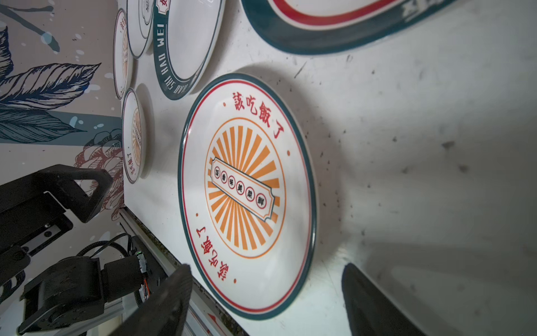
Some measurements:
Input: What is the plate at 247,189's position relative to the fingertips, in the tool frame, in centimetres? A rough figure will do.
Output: left: 2 cm, up: 0 cm and forward: 7 cm
